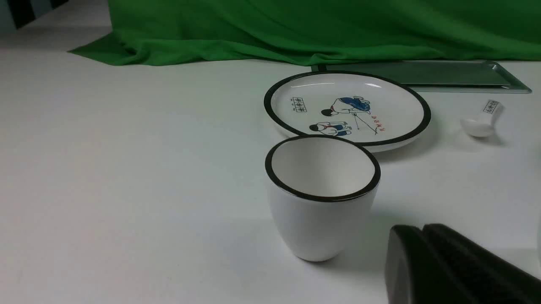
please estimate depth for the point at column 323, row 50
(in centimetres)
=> Roughly 61.1 cm from the viewpoint.
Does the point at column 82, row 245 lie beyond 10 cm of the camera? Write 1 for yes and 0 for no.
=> 1
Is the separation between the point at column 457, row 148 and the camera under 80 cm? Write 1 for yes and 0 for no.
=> 1
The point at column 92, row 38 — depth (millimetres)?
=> 705 mm, roughly.
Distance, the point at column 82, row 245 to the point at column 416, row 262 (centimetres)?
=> Looks like 28.0 cm.
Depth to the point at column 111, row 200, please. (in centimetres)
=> Depth: 34.5 cm.
